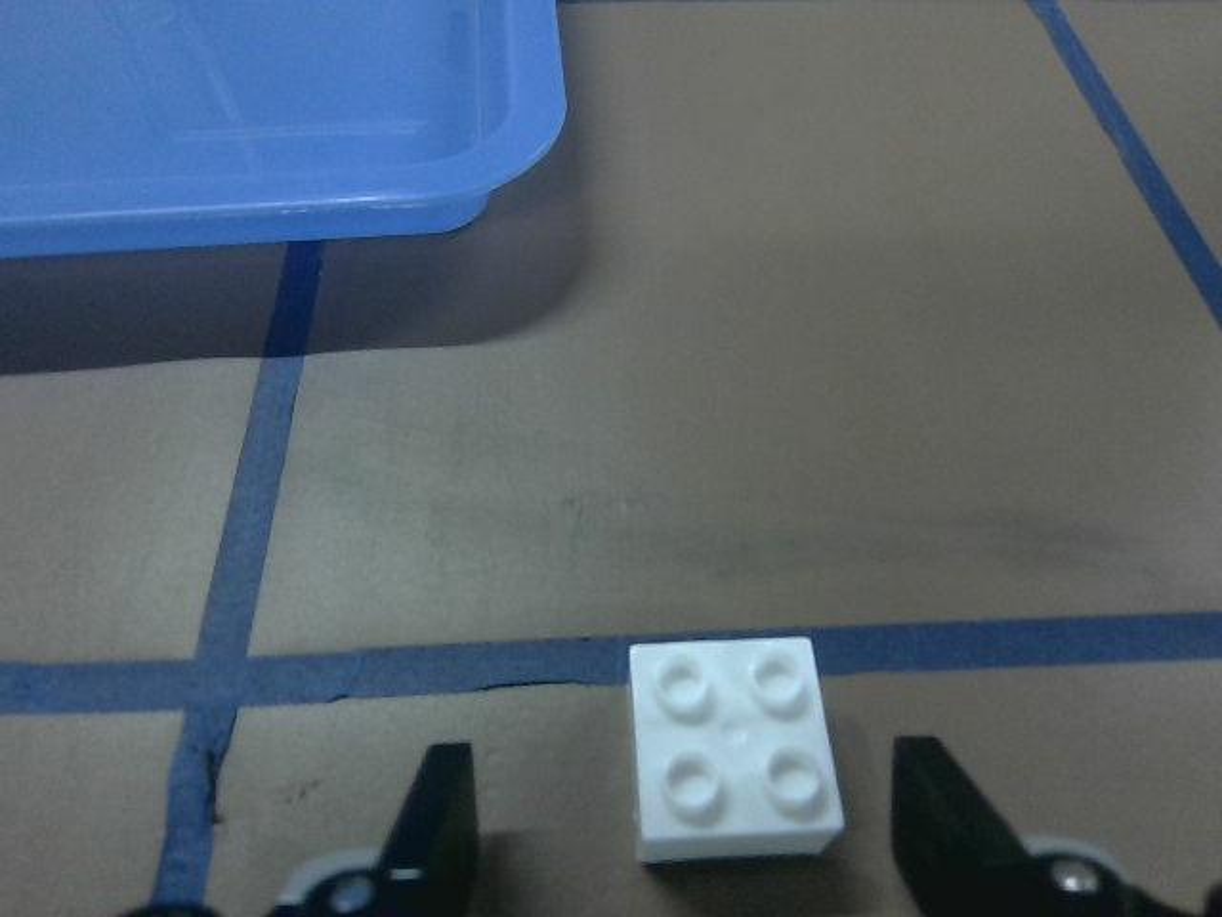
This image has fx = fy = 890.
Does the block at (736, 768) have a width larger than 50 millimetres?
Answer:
No.
